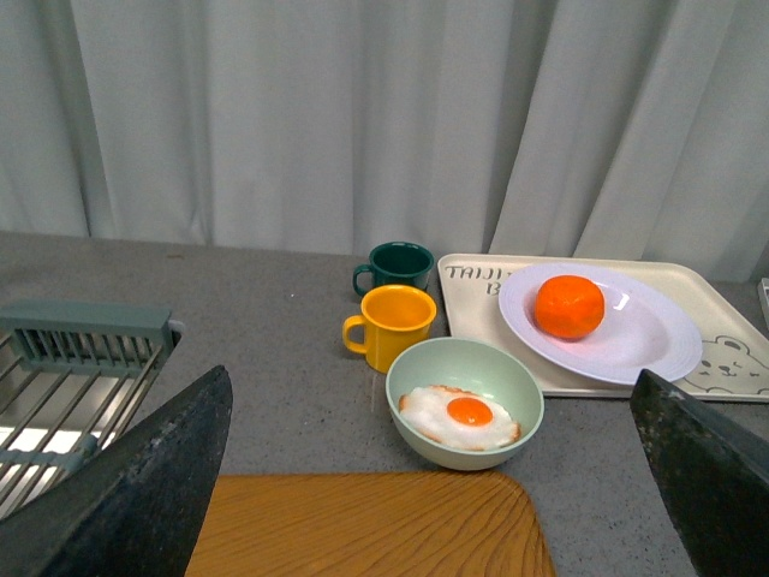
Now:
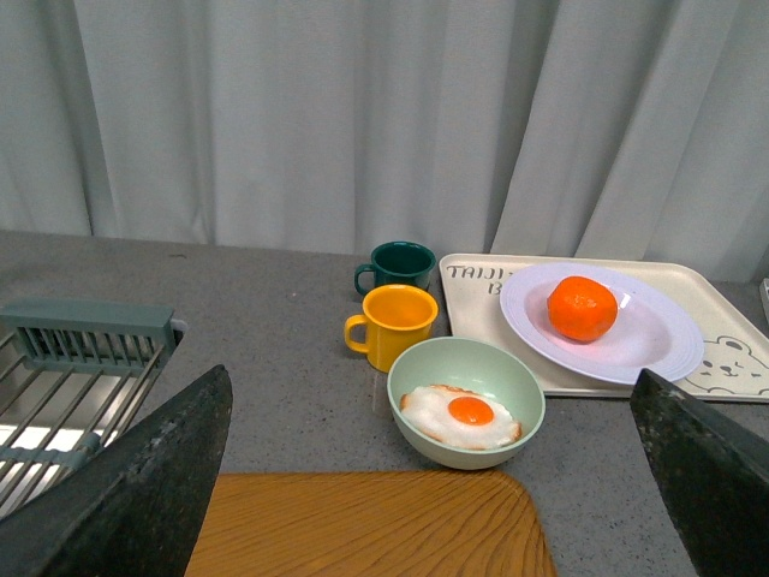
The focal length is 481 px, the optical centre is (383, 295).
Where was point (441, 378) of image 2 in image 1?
[440, 378]
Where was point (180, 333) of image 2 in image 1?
[178, 334]
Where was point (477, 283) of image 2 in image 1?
[476, 283]
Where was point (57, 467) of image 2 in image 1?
[54, 469]
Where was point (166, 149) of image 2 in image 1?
[164, 150]
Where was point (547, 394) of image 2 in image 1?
[546, 395]
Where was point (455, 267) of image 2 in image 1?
[454, 267]
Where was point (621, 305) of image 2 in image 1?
[620, 305]
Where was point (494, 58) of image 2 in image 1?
[492, 58]
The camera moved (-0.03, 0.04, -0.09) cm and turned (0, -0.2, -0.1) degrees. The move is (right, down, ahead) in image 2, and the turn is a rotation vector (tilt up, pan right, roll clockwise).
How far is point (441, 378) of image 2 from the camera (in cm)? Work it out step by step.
Match in image 1: (440, 378)
Lens distortion: small
Corrected for the turn = (440, 378) rotated by (0, 0.2, 0.1) degrees = (442, 378)
Disparity in x = 442 - 441 = 1 px, too small to triangulate
Depth ≈ 46.7 cm
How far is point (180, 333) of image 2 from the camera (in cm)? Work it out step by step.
Match in image 1: (178, 334)
Lens distortion: small
Corrected for the turn = (178, 334) rotated by (0, 0.2, 0.1) degrees = (180, 334)
Disparity in y = 334 - 333 = 1 px, too small to triangulate
Depth ≈ 56.6 cm
